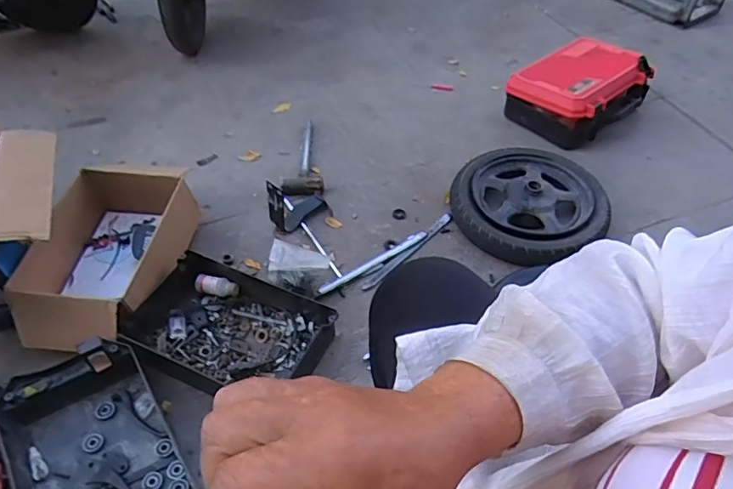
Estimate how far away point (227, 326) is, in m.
0.90
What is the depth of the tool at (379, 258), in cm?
108.9
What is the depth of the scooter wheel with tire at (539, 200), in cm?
117.1
